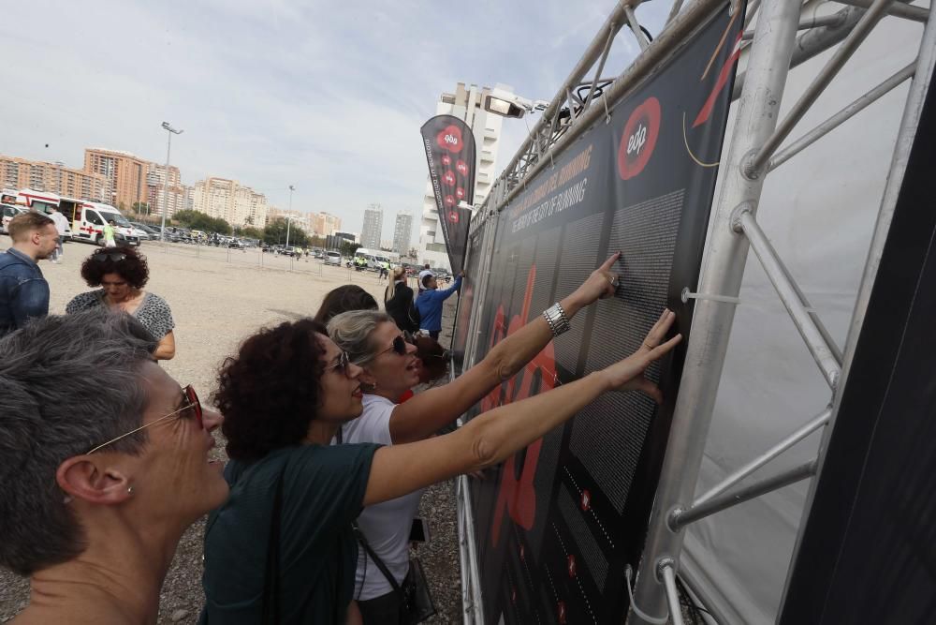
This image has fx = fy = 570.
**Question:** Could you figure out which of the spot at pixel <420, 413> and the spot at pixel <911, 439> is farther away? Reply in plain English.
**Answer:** The spot at pixel <420, 413> is the more distant one.

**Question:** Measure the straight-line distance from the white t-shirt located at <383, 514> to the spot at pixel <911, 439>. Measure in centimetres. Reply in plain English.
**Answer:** Roughly 128.6 centimeters.

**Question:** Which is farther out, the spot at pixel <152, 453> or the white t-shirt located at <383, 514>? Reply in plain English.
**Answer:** The white t-shirt located at <383, 514> is the farther one.

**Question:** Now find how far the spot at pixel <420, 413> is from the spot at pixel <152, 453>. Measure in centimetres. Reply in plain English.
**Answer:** ~72.8 centimeters

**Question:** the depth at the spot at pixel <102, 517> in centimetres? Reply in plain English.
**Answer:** That's 92.7 centimeters.

